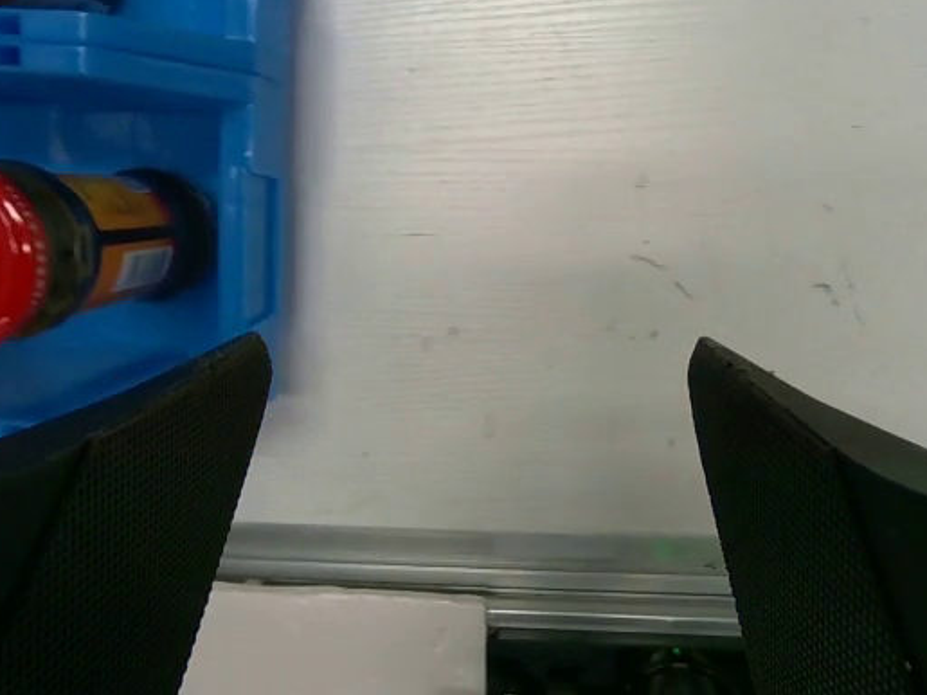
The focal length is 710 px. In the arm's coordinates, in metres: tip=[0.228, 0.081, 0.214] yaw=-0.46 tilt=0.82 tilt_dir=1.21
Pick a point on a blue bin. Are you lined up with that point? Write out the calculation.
Blue bin: at (171, 83)
Going straight down, the gripper lands at: (537, 278)
Gap right in the image: about -0.137 m
Gap up in the image: about 0.080 m
Image right, in the arm's axes = (cos(yaw), sin(yaw)) = (cos(-0.46), sin(-0.46)) = (0.896, -0.444)
Image up, in the arm's axes = (-sin(yaw), cos(yaw)) = (0.444, 0.896)
Move = gap right * image right + gap up * image up = -0.137 * (0.896, -0.444) + 0.080 * (0.444, 0.896) = (-0.087, 0.133) m
New position = tip + move = (0.228, 0.081) + (-0.087, 0.133) = (0.141, 0.214) m
Length of the move = sqrt((-0.087)^2 + 0.133^2) = 0.159 m
Lined up (within 0.02 m)? 0.159 >= 0.02, so no
